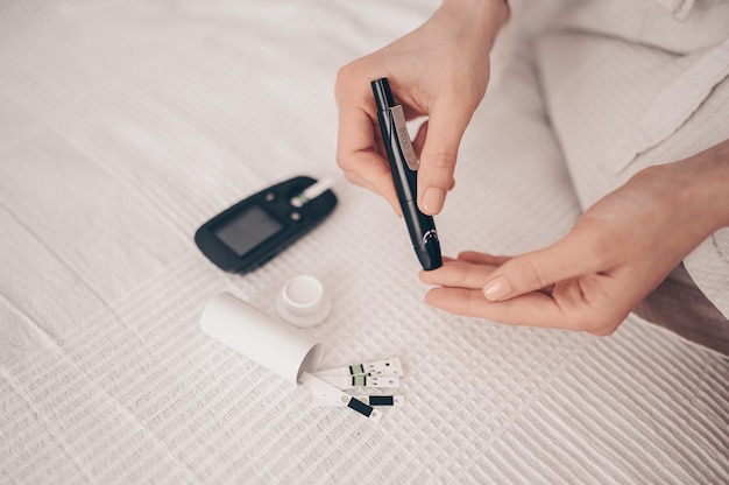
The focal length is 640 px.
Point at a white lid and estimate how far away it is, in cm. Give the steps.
Location: (303, 302)
Edge pixels: (280, 294), (330, 310)
Apparent size = sqrt((330 - 280)^2 + (310 - 294)^2) = 52 px
True size ≈ 2.6 cm
Distance from the camera = focal length * true size / apparent size = 640 * 2.6 / 52 = 32.0 cm
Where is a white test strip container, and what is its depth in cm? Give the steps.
Location: (260, 337)
Edge pixels: (205, 308), (316, 366)
Apparent size = sqrt((316 - 205)^2 + (366 - 308)^2) = 125 px
True size ≈ 5.8 cm
Distance from the camera = focal length * true size / apparent size = 640 * 5.8 / 125 = 29.7 cm
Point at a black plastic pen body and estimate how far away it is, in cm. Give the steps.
Location: (407, 178)
Edge pixels: (376, 81), (432, 267)
Apparent size = sqrt((432 - 376)^2 + (267 - 81)^2) = 194 px
True size ≈ 9.4 cm
Distance from the camera = focal length * true size / apparent size = 640 * 9.4 / 194 = 31.0 cm
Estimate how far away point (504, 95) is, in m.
0.431
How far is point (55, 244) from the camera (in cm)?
33.3
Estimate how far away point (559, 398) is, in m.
0.297
